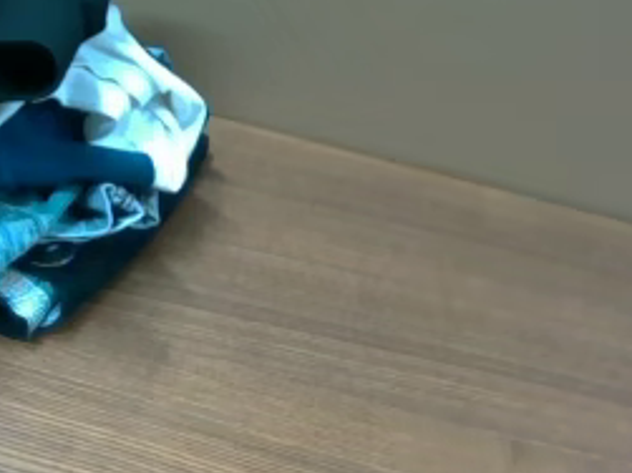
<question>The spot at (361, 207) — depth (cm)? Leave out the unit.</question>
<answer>55.7</answer>
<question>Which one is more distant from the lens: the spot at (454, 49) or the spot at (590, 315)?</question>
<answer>spot at (454, 49)</answer>
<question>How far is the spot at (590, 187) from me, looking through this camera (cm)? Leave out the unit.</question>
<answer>63.2</answer>
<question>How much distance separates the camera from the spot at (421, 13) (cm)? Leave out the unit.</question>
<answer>57.6</answer>
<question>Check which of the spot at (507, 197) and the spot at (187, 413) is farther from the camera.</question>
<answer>spot at (507, 197)</answer>
